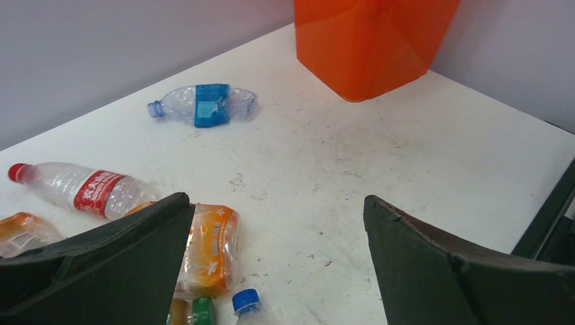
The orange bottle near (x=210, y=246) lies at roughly 34 centimeters from the camera.
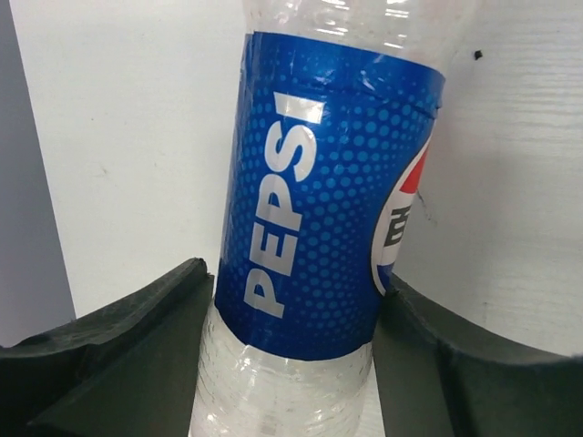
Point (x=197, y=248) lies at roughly 18 centimeters from the camera.
